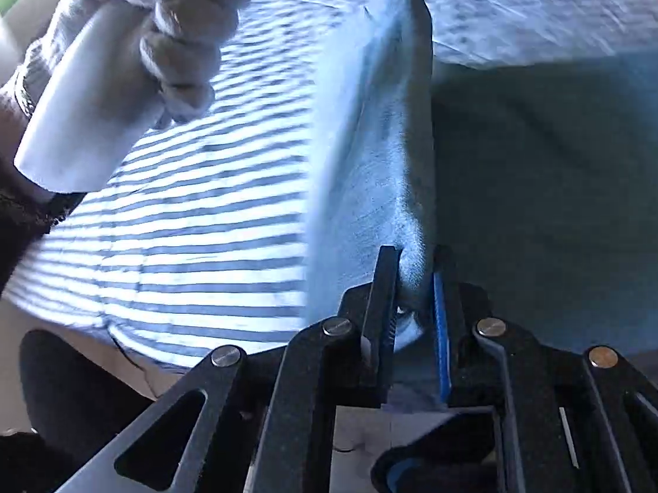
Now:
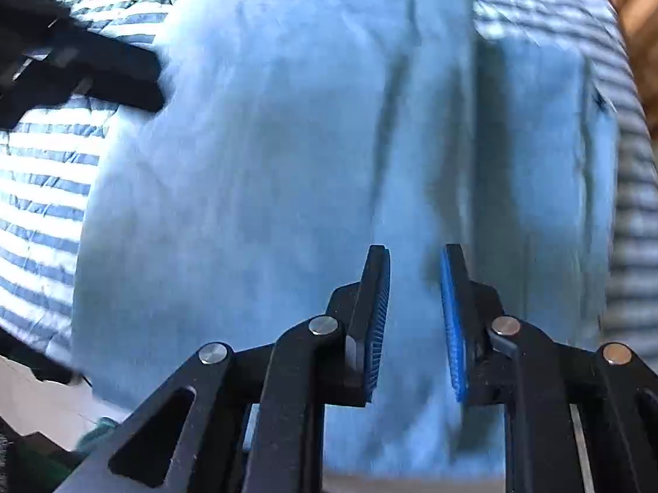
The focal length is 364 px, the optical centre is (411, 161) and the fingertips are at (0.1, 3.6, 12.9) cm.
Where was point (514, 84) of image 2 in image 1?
[633, 90]
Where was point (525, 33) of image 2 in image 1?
[629, 50]
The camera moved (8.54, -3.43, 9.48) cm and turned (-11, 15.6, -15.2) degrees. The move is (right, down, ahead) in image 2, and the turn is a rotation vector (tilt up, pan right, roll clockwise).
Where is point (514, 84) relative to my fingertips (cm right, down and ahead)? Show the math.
In image 1: (633, 90)
Lens distortion: too large to triangulate
Depth by eye ≈ 19.5 cm
Right of the camera ≈ 5.8 cm
Down from the camera ≈ -4.3 cm
From the fingertips = (right, down, depth) - fingertips = (5.8, -4.3, 19.5) - (0.1, 3.6, 12.9) = (5.7, -7.9, 6.6) cm
If I closed now, would that point be between the fingertips? no
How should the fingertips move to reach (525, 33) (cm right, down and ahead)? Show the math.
In image 1: (629, 50)
Lens distortion: too large to triangulate
Depth by eye ≈ 27.6 cm
Right of the camera ≈ 9.5 cm
Down from the camera ≈ -10.5 cm
From the fingertips = (right, down, depth) - fingertips = (9.5, -10.5, 27.6) - (0.1, 3.6, 12.9) = (9.4, -14.1, 14.7) cm
If I closed now, would that point be between the fingertips? no
